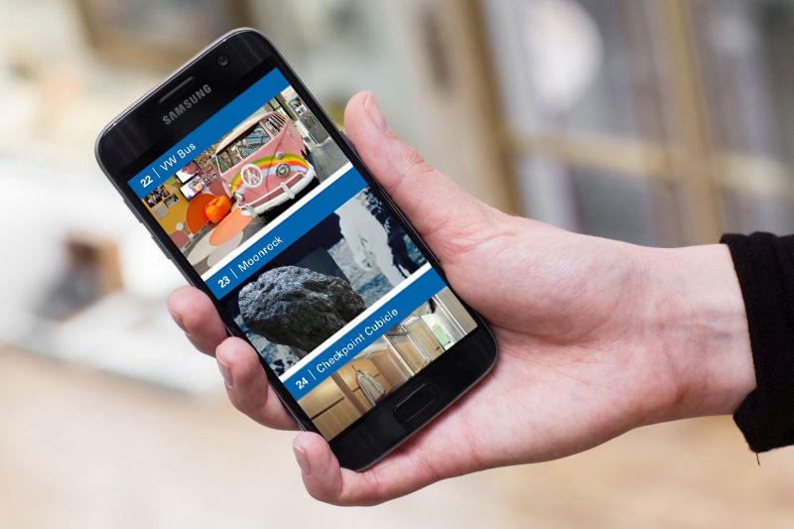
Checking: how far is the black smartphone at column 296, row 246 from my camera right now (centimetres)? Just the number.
47.1
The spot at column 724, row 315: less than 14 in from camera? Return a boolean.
false
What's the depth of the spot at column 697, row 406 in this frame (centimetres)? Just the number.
48.6
